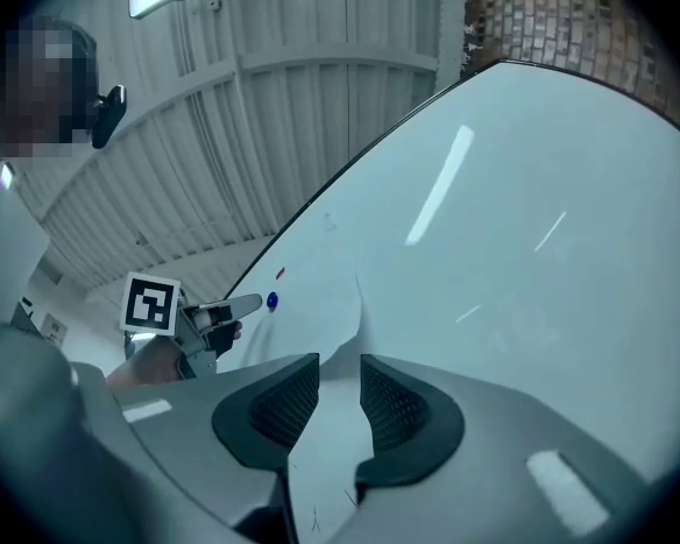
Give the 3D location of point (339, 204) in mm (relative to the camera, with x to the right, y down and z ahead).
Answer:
(-1, -110, 276)

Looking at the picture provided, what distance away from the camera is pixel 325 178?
1465mm

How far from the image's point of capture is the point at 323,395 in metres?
0.158

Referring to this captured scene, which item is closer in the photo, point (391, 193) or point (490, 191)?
point (490, 191)

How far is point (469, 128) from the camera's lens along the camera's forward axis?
0.158 metres

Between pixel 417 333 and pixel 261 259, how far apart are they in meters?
0.407

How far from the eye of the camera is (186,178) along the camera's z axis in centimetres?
110.4

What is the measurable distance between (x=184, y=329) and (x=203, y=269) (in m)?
2.262

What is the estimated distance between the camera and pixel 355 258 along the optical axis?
0.204 metres

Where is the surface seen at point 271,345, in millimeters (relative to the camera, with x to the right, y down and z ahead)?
(-102, 111, 244)

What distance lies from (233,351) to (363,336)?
1.102 feet

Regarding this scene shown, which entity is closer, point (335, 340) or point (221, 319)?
point (335, 340)

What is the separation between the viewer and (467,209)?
135 mm

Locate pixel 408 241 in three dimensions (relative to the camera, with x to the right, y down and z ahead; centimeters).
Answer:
(6.7, -3.0, 16.6)

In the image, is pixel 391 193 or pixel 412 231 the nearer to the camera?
pixel 412 231

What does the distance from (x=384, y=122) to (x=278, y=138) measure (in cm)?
86.4

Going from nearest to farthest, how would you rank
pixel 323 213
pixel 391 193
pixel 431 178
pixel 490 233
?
pixel 490 233, pixel 431 178, pixel 391 193, pixel 323 213

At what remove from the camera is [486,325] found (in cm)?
9.8

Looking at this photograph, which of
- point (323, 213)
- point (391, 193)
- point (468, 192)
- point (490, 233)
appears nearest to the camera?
point (490, 233)

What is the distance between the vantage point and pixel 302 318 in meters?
0.223

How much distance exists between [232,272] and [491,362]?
7.929ft

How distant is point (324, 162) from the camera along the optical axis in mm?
1348

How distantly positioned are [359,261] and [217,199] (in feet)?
5.659
